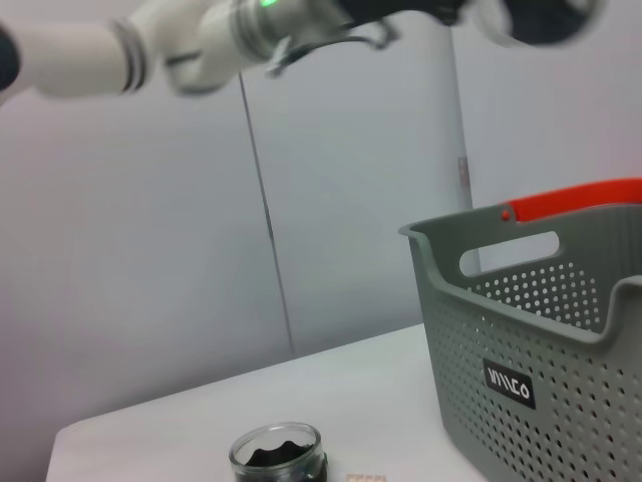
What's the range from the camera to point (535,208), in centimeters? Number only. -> 59.9
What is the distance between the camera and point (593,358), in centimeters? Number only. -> 32.6
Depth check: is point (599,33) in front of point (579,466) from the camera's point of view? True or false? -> False.
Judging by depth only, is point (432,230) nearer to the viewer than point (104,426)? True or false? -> True.
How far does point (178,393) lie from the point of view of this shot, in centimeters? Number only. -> 79.9
